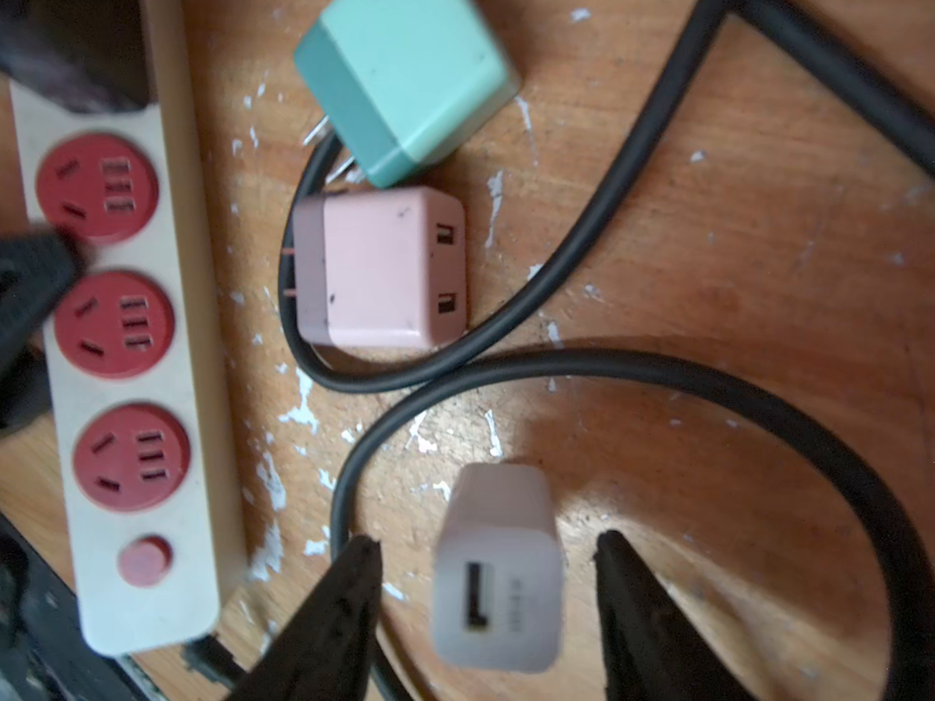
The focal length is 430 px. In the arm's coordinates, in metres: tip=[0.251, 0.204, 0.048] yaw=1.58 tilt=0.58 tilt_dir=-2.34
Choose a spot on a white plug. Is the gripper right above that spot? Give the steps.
White plug: pixel (496, 568)
Where the gripper would land: (489, 557)
Error right in the picture ≈ 0.006 m
Error up in the picture ≈ 0.004 m
Picture right, in the arm's axes = (cos(yaw), sin(yaw)) = (cos(1.58), sin(1.58)) = (-0.009, 1.000)
Picture up, in the arm's axes = (-sin(yaw), cos(yaw)) = (-1.000, -0.009)
Move = error right × picture right + error up × picture up = 0.006 × (-0.009, 1.000) + 0.004 × (-1.000, -0.009) = (-0.004, 0.006) m
Target = tip + move = (0.251, 0.204) + (-0.004, 0.006) = (0.247, 0.210) m
Distance to move = √((-0.004)² + 0.006²) = 0.007 m
Lined up (within 0.02 m)? 0.007 < 0.02, so yes
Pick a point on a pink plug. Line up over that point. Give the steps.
Pink plug: pixel (377, 268)
Where the gripper would land: (489, 557)
Error right in the picture ≈ -0.036 m
Error up in the picture ≈ 0.060 m
Picture right, in the arm's axes = (cos(yaw), sin(yaw)) = (cos(1.58), sin(1.58)) = (-0.009, 1.000)
Picture up, in the arm's axes = (-sin(yaw), cos(yaw)) = (-1.000, -0.009)
Move = error right × picture right + error up × picture up = -0.036 × (-0.009, 1.000) + 0.060 × (-1.000, -0.009) = (-0.060, -0.037) m
Target = tip + move = (0.251, 0.204) + (-0.060, -0.037) = (0.191, 0.167) m
Distance to move = √((-0.060)² + (-0.037)²) = 0.070 m
Lined up before moving (within 0.02 m)? 0.070 ≥ 0.02, so no
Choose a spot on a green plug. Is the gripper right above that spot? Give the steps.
Green plug: pixel (404, 61)
Where the gripper would land: (489, 557)
Error right in the picture ≈ -0.025 m
Error up in the picture ≈ 0.106 m
Picture right, in the arm's axes = (cos(yaw), sin(yaw)) = (cos(1.58), sin(1.58)) = (-0.009, 1.000)
Picture up, in the arm's axes = (-sin(yaw), cos(yaw)) = (-1.000, -0.009)
Move = error right × picture right + error up × picture up = -0.025 × (-0.009, 1.000) + 0.106 × (-1.000, -0.009) = (-0.106, -0.026) m
Target = tip + move = (0.251, 0.204) + (-0.106, -0.026) = (0.145, 0.178) m
Distance to move = √((-0.106)² + (-0.026)²) = 0.109 m
Lined up (within 0.02 m)? 0.109 ≥ 0.02, so no
